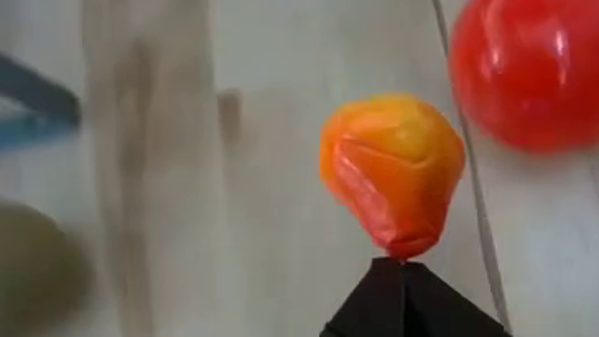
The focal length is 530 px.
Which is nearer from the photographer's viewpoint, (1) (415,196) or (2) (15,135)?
(1) (415,196)

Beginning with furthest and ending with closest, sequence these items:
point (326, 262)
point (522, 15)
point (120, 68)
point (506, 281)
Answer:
point (120, 68) > point (326, 262) > point (506, 281) > point (522, 15)

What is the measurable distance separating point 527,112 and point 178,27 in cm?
14.2

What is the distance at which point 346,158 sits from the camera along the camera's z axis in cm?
10.6

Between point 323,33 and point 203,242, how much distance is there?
87 millimetres

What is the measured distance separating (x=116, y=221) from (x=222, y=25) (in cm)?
8.5

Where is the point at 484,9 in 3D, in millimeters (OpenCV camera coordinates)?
(49, -42, 139)

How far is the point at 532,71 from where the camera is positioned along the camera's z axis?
0.425ft

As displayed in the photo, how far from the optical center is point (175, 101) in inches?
8.30

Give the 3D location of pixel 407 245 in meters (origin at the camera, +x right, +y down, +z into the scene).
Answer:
(0.021, 0.015, 0.103)

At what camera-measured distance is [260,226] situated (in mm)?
187

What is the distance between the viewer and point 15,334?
0.180 metres

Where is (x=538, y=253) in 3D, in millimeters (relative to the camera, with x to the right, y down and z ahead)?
(73, 26, 154)

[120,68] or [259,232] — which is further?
[120,68]

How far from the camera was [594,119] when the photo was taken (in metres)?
0.129

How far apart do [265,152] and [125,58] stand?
7.6 cm

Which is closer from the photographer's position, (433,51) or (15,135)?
(433,51)

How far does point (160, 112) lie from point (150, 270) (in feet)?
0.198

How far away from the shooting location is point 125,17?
0.751 feet

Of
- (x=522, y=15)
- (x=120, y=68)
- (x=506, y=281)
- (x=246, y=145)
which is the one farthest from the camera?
(x=120, y=68)

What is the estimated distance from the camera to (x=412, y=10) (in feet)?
0.615

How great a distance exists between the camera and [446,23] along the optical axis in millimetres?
182

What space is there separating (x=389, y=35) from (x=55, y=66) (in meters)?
0.142
